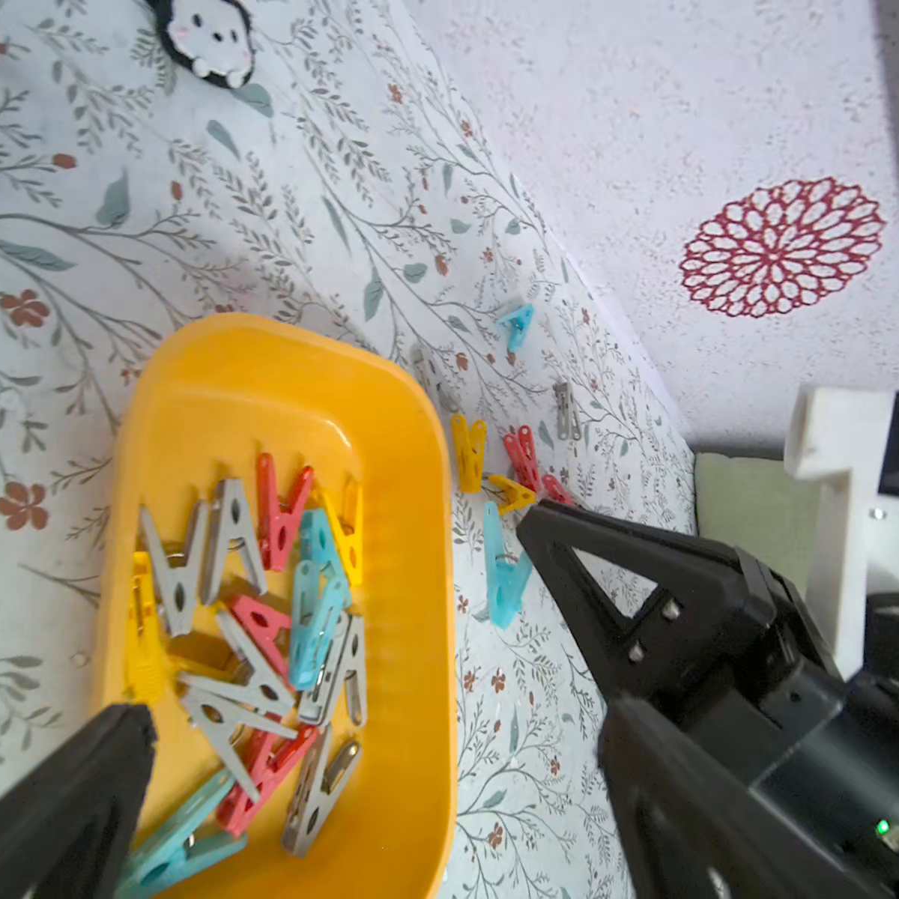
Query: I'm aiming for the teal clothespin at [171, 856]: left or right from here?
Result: Left
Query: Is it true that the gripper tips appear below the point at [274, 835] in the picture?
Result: No
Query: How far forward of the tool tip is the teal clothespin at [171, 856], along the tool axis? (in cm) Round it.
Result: 5 cm
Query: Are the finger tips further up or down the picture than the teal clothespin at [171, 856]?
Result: Up
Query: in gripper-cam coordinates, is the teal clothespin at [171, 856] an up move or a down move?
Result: Down
